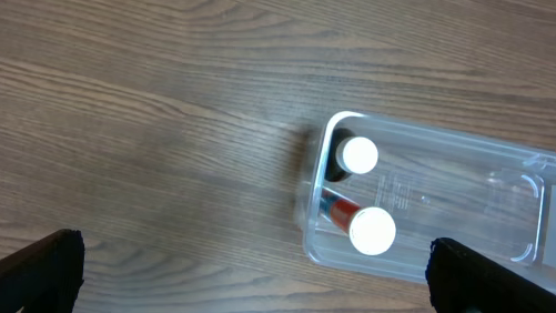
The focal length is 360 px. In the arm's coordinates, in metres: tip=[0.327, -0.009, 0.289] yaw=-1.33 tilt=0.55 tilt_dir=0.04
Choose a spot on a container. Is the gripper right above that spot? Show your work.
Container: pixel (503, 195)
Where the gripper would land: (218, 177)
Offset right in the picture ~ 0.336 m
Offset up in the picture ~ -0.022 m
Picture right, in the arm's axes = (cos(yaw), sin(yaw)) = (cos(-1.33), sin(-1.33)) = (0.238, -0.971)
Picture up, in the arm's axes = (-sin(yaw), cos(yaw)) = (0.971, 0.238)
Move = offset right * picture right + offset up * picture up = 0.336 * (0.238, -0.971) + (-0.022) * (0.971, 0.238) = (0.059, -0.331) m
Target = tip + move = (0.327, -0.009) + (0.059, -0.331) = (0.386, -0.340) m
Length of the move = sqrt(0.059**2 + (-0.331)**2) = 0.336 m
Lined up (within 0.02 m)? 0.336 >= 0.02, so no
